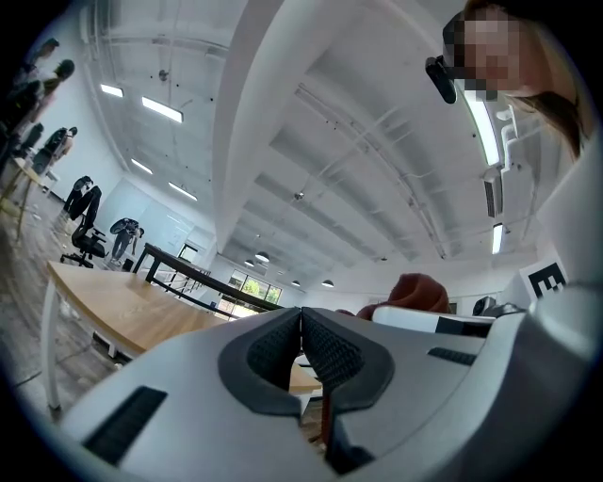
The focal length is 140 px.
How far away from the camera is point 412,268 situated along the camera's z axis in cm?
454.5

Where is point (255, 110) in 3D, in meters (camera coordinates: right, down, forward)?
(-0.487, -1.399, 1.201)

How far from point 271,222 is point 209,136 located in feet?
11.401

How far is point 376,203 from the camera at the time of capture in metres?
3.246

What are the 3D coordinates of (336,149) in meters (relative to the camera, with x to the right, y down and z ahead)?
(0.691, -1.734, 2.439)

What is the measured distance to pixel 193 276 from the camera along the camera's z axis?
1.083m

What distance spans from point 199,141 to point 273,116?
2744 mm

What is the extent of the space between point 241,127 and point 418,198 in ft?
11.365

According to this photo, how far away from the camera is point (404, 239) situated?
391.3 cm

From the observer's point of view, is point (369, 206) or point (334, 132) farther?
point (369, 206)

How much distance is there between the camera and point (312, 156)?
2.783m

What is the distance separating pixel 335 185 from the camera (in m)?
3.239

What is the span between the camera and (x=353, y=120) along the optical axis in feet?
5.901

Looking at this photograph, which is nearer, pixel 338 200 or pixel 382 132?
pixel 382 132

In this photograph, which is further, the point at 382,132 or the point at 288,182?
the point at 288,182

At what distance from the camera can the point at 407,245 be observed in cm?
408.6

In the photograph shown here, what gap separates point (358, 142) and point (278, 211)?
11.174 ft

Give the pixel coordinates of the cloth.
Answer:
(415, 290)
